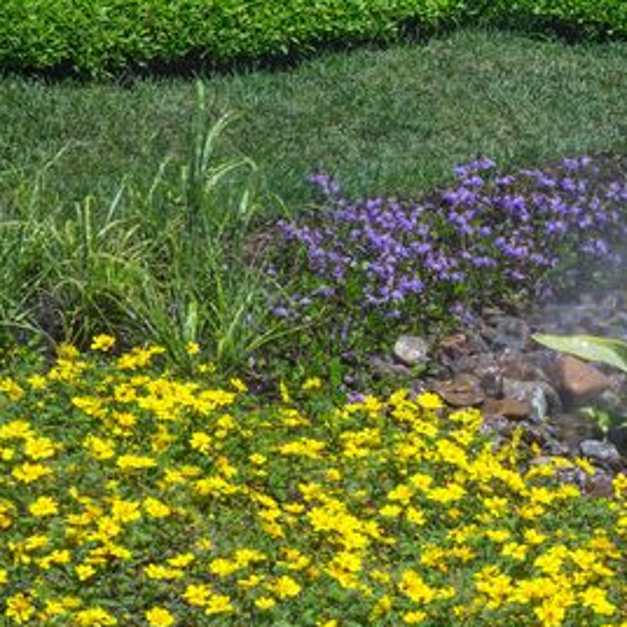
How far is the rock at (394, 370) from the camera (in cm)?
753.9
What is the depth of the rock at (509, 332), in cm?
803.9
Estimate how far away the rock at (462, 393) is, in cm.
747.3
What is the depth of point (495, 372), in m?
7.688
